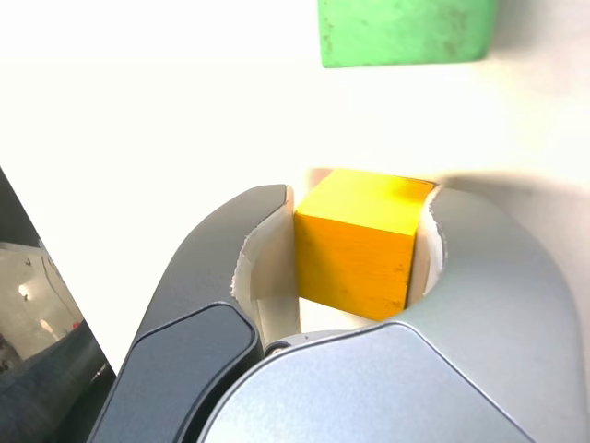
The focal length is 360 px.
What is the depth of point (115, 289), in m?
0.30
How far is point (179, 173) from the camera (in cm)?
19.5
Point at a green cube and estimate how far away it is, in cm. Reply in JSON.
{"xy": [403, 31], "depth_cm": 8.3}
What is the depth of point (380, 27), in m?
0.09
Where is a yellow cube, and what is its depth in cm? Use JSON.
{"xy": [359, 245], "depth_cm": 10.4}
